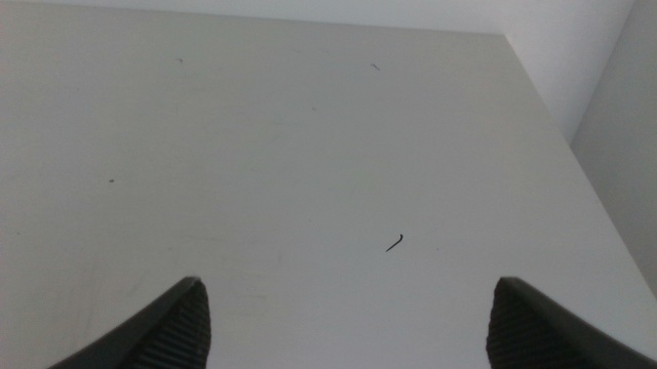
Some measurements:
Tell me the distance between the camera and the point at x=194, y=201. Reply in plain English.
The camera is separated from the point at x=194, y=201 by 32.9 cm.

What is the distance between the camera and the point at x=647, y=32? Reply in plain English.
The camera depth at the point at x=647, y=32 is 51.6 cm.

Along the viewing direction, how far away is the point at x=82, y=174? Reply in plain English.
In camera coordinates, the point at x=82, y=174 has a depth of 34.7 cm.

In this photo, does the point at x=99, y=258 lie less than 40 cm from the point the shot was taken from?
Yes.

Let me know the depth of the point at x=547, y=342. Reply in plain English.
Measured from the camera, the point at x=547, y=342 is 9.1 cm away.

